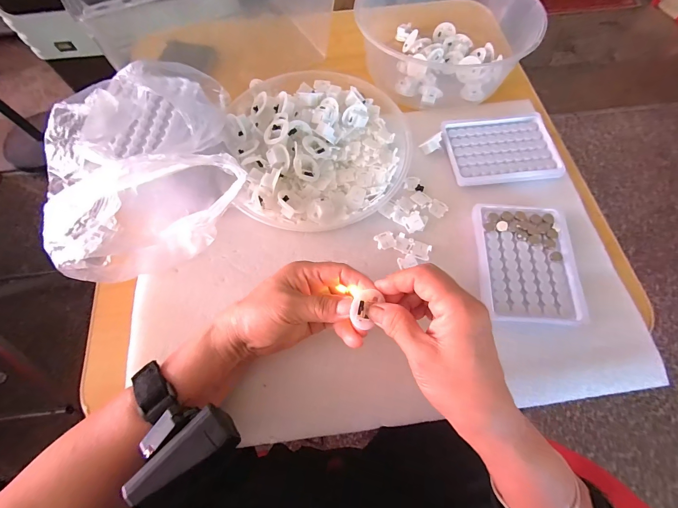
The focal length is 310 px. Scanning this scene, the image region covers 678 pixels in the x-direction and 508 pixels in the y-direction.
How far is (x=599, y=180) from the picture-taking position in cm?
126.4

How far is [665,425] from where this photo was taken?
3.030ft

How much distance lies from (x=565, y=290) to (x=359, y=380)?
226mm

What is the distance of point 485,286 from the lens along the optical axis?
316 mm

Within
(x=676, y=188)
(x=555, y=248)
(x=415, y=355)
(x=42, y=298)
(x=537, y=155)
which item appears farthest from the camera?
(x=676, y=188)

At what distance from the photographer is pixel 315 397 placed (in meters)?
0.30

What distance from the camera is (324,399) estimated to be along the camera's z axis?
0.30 metres

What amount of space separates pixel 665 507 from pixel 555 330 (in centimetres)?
106.6

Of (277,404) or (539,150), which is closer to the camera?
(277,404)

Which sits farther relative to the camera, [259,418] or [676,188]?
[676,188]

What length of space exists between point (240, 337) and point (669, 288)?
4.906 ft

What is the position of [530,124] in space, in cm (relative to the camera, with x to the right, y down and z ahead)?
(25.1, -17.0, 40.1)

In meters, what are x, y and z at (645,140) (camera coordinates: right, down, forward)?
(1.358, -0.504, 1.359)

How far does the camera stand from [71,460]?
0.726ft

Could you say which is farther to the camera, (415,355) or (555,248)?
(555,248)

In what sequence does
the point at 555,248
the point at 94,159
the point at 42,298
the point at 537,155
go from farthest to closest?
the point at 42,298
the point at 537,155
the point at 555,248
the point at 94,159

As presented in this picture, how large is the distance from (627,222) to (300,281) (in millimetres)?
1485

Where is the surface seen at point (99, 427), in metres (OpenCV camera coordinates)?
(-0.185, 0.134, 0.237)

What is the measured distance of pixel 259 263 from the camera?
34.2 centimetres

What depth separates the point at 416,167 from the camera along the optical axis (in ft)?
1.27

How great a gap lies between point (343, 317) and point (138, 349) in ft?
0.69

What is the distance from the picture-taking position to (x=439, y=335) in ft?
0.69

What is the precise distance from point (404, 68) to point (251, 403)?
1.586 ft
